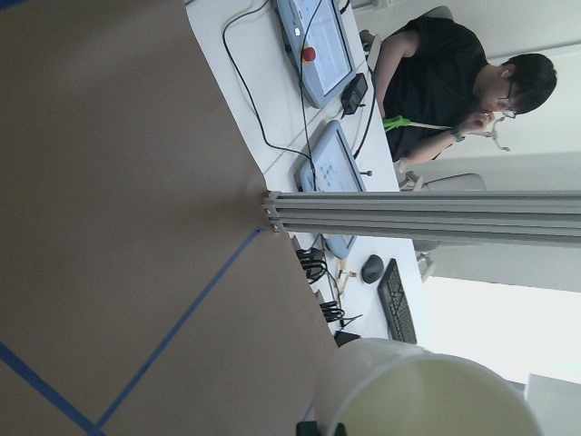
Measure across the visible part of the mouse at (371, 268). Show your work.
True span ~ 9.0 cm
Opposite edges: (365, 282), (378, 256)
Span in pixels = sqrt((378 - 365)**2 + (282 - 256)**2) = 29 px
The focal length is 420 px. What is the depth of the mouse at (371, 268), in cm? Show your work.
Distance = focal length * true span / span in pixels = 420 * 9.0 / 29 = 130.3 cm
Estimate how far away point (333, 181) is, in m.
1.01
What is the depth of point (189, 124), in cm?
54.9
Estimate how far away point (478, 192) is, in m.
0.50
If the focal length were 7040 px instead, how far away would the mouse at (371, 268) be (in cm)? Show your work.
Distance = focal length * true span / span in pixels = 7040 * 9.0 / 29 = 2184.8 cm
